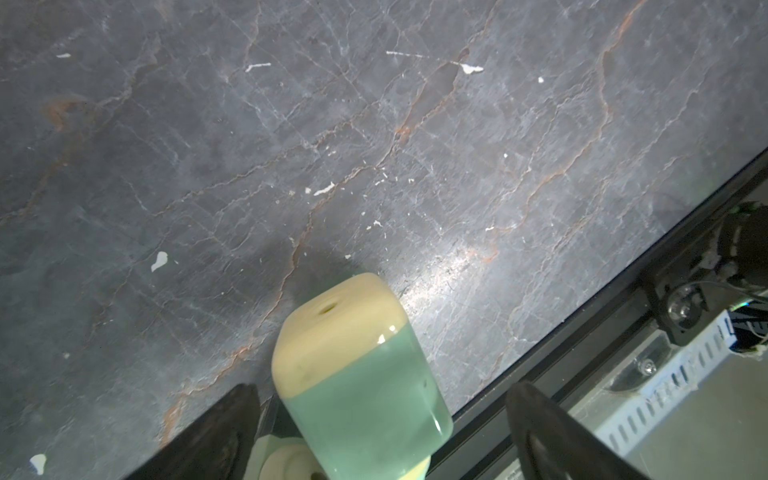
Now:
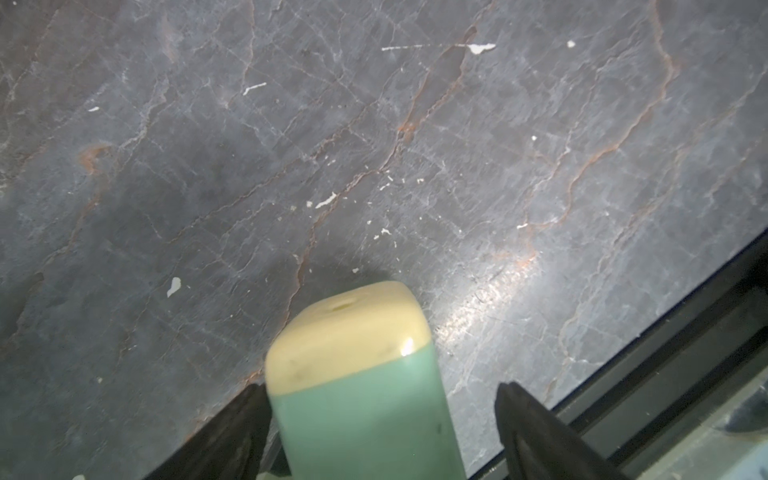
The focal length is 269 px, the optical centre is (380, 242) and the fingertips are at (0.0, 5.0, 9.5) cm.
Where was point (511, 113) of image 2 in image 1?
[489, 131]
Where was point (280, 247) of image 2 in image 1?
[277, 229]
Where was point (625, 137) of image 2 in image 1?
[570, 164]
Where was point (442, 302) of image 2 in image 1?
[421, 288]
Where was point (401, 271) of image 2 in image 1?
[388, 260]
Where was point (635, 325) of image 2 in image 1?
[562, 313]
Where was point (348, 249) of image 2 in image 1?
[342, 237]
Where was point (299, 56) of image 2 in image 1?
[306, 43]
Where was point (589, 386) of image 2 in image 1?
[525, 359]
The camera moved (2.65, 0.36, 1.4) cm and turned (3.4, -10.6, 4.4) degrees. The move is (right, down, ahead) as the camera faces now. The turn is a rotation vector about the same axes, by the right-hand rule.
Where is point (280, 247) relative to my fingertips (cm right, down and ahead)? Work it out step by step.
In image 1: (277, 229)
Lens distortion: small
With the camera's turn undone = (277, 229) rotated by (-3.4, 10.6, -4.4) degrees = (331, 251)
Parallax in x = 331 - 280 = 51 px
Pixels from centre = 331 - 380 = -49 px
Depth = (focal length × move right - pixels from centre × move ahead) / parallax = (269 × 2.65 - (-49) × 1.4) / 51 = (712.85 - (-68.6)) / 51 = 781.45 / 51 = 15.3 cm
Right of the camera = (x - centre x) × depth / focal length = (280 - 380) × 15.3 / 269 = -5.7 cm
Down from the camera = (y - centre y) × depth / focal length = (247 - 242) × 15.3 / 269 = 0.3 cm
From the fingertips = (right, down, depth) - fingertips = (-5.7, 0.3, 15.3) - (0.0, 5.0, 9.5) = (-5.7, -4.7, 5.8) cm
Would closing now pinch that exact spot? no
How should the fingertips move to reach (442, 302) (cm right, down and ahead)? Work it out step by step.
In image 1: (421, 288)
Lens distortion: small
With the camera's turn undone = (421, 288) rotated by (-3.4, 10.6, -4.4) degrees = (479, 302)
Parallax in x = 479 - 442 = 37 px
Pixels from centre = 479 - 380 = 99 px
Depth = (focal length × move right - pixels from centre × move ahead) / parallax = (269 × 2.65 - 99 × 1.4) / 37 = (712.85 - 138.6) / 37 = 574.25 / 37 = 15.5 cm
Right of the camera ≈ 3.6 cm
Down from the camera ≈ 3.2 cm
From the fingertips = (right, down, depth) - fingertips = (3.6, 3.2, 15.5) - (0.0, 5.0, 9.5) = (3.6, -1.8, 6.0) cm
Would closing now pinch that exact spot? no
